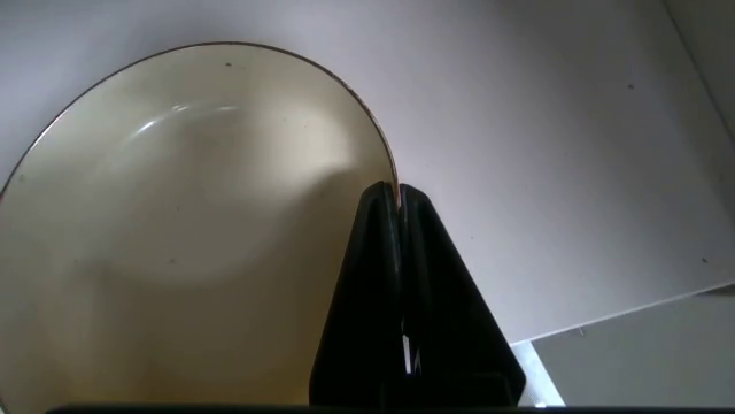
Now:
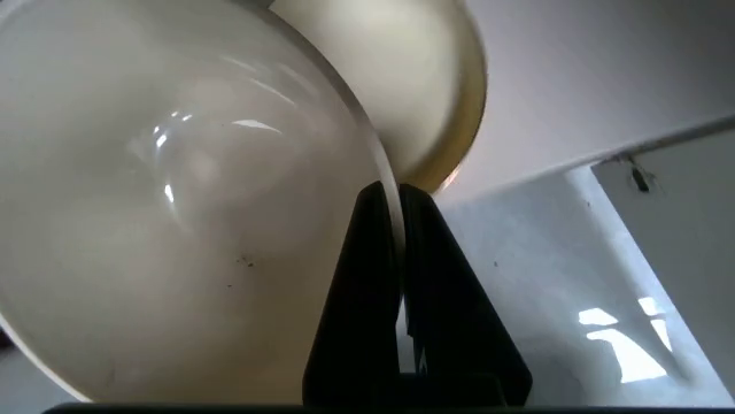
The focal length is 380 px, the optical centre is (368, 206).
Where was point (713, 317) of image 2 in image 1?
out of view
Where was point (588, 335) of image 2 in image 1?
out of view
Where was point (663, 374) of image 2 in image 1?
out of view
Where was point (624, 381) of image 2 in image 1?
out of view
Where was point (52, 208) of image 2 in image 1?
out of view
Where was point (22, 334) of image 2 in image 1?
out of view
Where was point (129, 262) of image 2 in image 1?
out of view
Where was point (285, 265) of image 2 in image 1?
out of view
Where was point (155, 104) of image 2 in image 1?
out of view
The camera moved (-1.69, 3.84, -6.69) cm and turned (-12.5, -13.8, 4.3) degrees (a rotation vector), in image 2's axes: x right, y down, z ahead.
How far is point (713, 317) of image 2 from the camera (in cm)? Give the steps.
Same point in image 1: out of view, so can't triangulate
Depth: about 33.9 cm
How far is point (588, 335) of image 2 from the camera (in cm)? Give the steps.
Same point in image 1: out of view, so can't triangulate
Depth: about 56.0 cm
